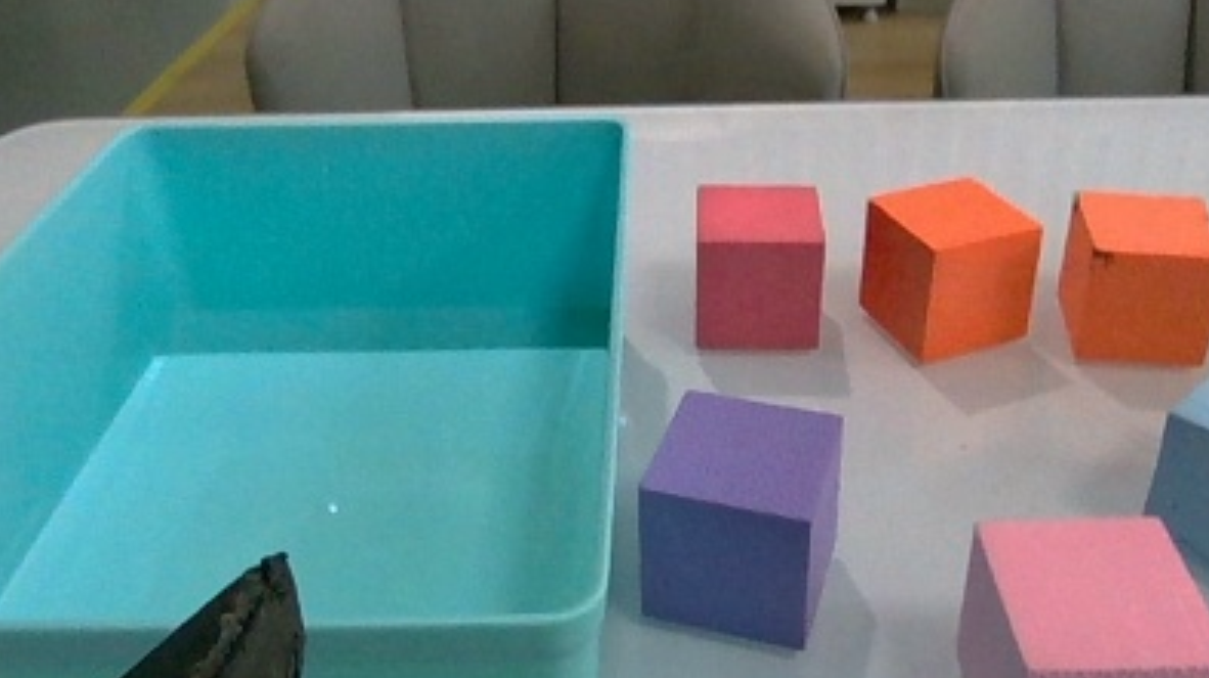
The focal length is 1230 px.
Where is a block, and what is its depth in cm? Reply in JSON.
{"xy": [737, 486], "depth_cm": 40.2}
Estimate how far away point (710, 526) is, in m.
0.401
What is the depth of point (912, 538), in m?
0.472
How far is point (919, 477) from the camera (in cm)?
50.6
